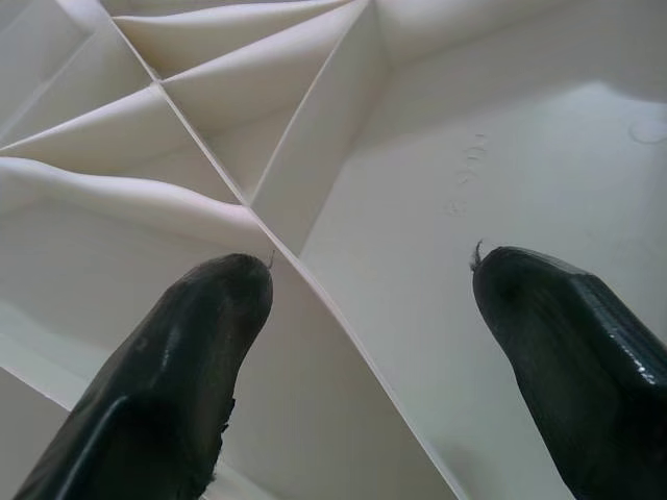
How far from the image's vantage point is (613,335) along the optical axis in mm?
60

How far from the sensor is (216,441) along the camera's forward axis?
73mm

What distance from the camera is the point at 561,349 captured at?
0.221 ft

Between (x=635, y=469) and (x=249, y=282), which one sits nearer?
(x=635, y=469)

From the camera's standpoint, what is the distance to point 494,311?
0.303 ft

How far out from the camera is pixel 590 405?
2.43 inches

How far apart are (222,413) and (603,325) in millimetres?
63

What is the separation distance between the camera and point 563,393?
0.07 meters

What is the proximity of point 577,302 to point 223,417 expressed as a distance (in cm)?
6.4

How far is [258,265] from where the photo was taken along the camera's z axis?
3.77 inches

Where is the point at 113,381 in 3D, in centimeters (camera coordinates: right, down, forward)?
(-3.0, 1.8, 5.6)

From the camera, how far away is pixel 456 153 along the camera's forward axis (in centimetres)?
18.3

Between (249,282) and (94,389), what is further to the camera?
(249,282)

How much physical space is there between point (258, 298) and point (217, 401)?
2.7 cm

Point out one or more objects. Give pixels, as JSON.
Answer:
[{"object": "thin rib", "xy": [344, 314]}]

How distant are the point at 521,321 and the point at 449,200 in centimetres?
9.8

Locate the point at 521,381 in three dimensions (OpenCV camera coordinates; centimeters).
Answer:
(3.6, 2.6, 8.3)
